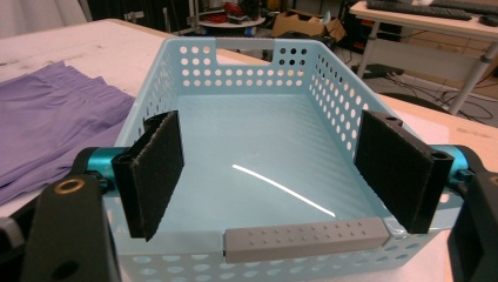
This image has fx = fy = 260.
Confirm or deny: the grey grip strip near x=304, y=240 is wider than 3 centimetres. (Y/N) N
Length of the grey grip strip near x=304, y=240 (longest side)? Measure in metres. 0.088
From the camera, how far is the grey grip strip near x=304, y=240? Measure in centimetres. 12.8
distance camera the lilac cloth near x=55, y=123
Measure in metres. 0.280
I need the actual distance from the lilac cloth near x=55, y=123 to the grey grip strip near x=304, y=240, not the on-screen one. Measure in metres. 0.294
